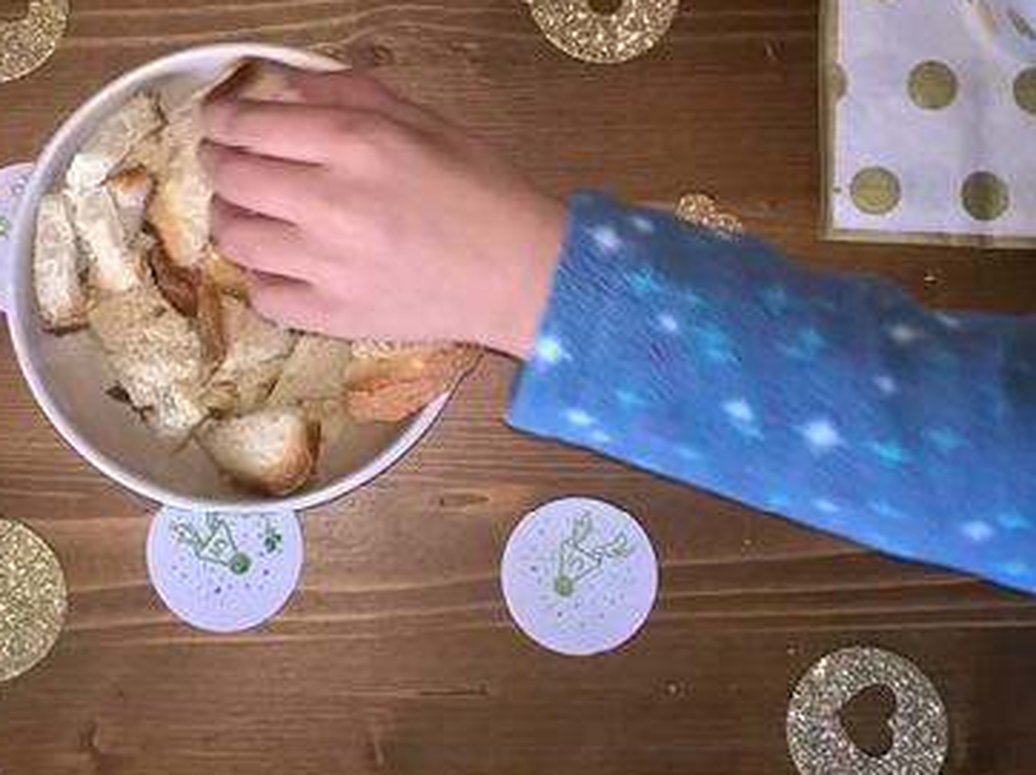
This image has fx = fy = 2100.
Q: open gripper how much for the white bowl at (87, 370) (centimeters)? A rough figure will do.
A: 12
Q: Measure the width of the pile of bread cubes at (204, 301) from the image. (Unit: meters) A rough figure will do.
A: 0.11
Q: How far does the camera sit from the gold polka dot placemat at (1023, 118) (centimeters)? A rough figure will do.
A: 70
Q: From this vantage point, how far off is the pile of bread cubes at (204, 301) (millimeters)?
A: 635
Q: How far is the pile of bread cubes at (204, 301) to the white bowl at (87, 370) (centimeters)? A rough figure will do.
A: 4
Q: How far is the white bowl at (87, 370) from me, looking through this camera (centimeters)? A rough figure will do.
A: 62
